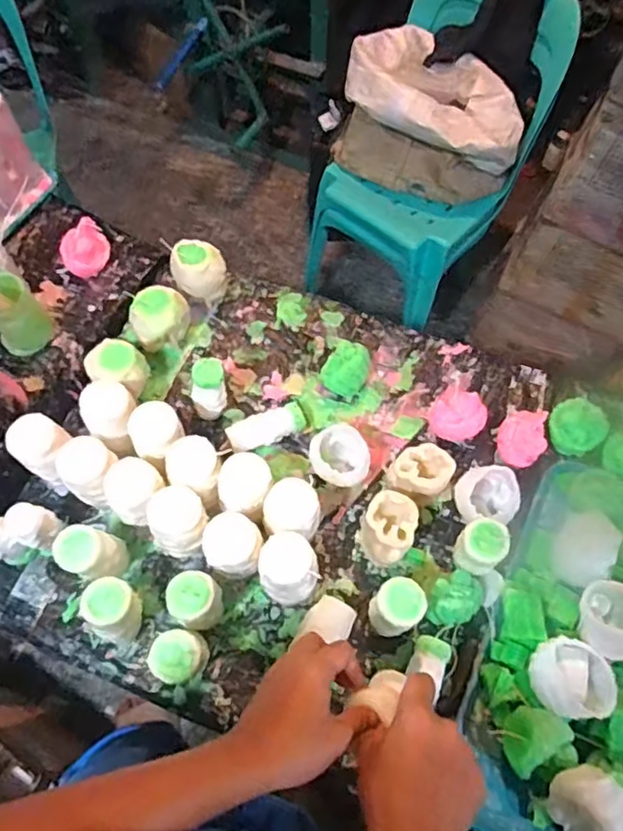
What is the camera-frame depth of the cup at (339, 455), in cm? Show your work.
Edges: (340, 423), (340, 488)
Real size across the line of sight ≈ 8.3 cm
Apparent size = 488 − 423 = 65 px
Focal length ≈ 610 px
Distance = focal length × real size / apparent size = 610 × 8.3 / 65 = 77.9 cm
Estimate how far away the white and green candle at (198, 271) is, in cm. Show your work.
Edges: (199, 239), (199, 301)
Real size across the line of sight ≈ 8.9 cm
Apparent size = 301 − 239 = 62 px
Distance = focal length × real size / apparent size = 610 × 8.9 / 62 = 87.6 cm
